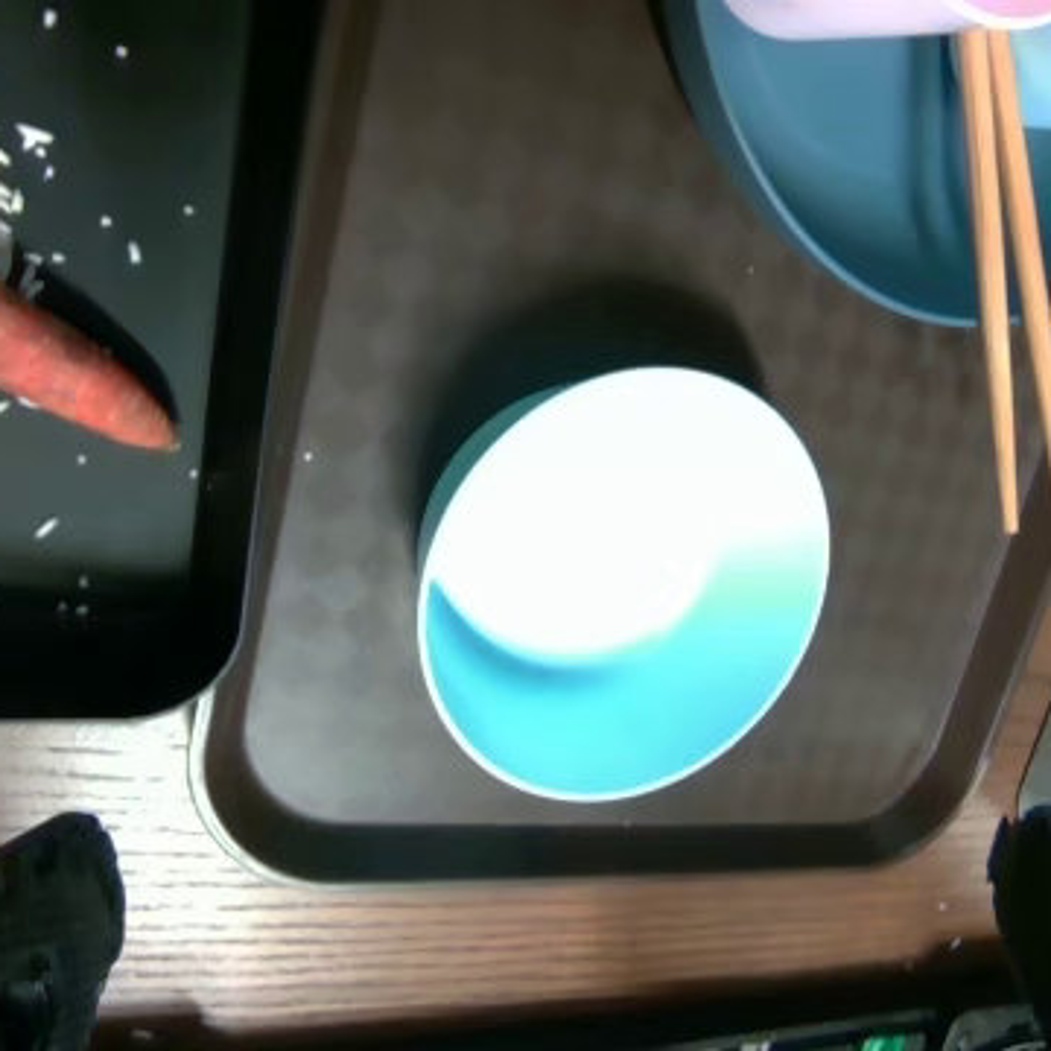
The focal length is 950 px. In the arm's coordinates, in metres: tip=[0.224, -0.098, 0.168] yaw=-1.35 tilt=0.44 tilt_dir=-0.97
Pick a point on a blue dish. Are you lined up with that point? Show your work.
Blue dish: pixel (830, 121)
Spot straight below the gripper: (279, 477)
Gap right in the image: about 0.166 m
Gap up in the image: about 0.095 m
Image right, in the arm's axes = (cos(yaw), sin(yaw)) = (cos(-1.35), sin(-1.35)) = (0.219, -0.976)
Image up, in the arm's axes = (-sin(yaw), cos(yaw)) = (0.976, 0.219)
Move = gap right * image right + gap up * image up = 0.166 * (0.219, -0.976) + 0.095 * (0.976, 0.219) = (0.129, -0.141) m
Target = tip + move = (0.224, -0.098) + (0.129, -0.141) = (0.353, -0.239) m
Length of the move = sqrt(0.129^2 + (-0.141)^2) = 0.191 m
Lined up (within 0.02 m)? 0.191 >= 0.02, so no
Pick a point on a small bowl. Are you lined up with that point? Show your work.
Small bowl: pixel (623, 529)
Spot straight below the gripper: (279, 477)
Gap right in the image: about 0.102 m
Gap up in the image: about -0.026 m
Image right, in the arm's axes = (cos(yaw), sin(yaw)) = (cos(-1.35), sin(-1.35)) = (0.219, -0.976)
Image up, in the arm's axes = (-sin(yaw), cos(yaw)) = (0.976, 0.219)
Move = gap right * image right + gap up * image up = 0.102 * (0.219, -0.976) + (-0.026) * (0.976, 0.219) = (-0.003, -0.105) m
Target = tip + move = (0.224, -0.098) + (-0.003, -0.105) = (0.221, -0.203) m
Length of the move = sqrt((-0.003)^2 + (-0.105)^2) = 0.105 m
Lined up (within 0.02 m)? 0.105 >= 0.02, so no
